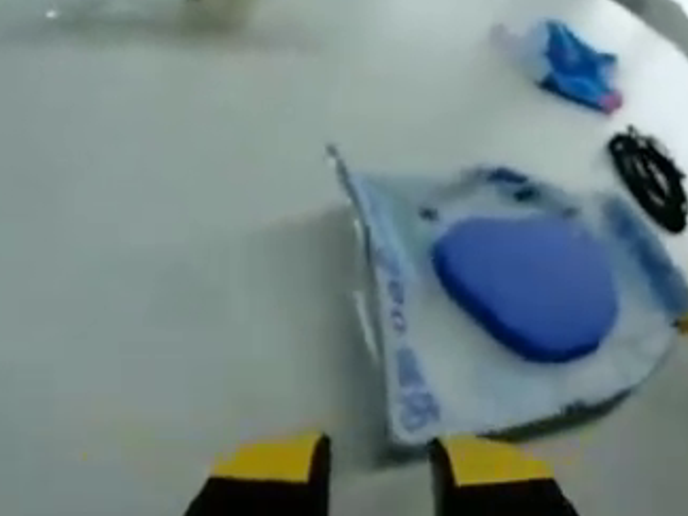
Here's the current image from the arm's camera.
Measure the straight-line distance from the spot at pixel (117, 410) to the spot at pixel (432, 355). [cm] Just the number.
10.4

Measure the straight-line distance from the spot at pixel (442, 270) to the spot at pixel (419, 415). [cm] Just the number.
6.1

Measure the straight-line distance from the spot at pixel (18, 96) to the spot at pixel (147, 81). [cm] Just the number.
6.6

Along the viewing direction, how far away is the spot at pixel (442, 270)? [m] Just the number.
0.174

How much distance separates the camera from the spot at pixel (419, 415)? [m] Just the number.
0.135

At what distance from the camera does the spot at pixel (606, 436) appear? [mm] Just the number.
166

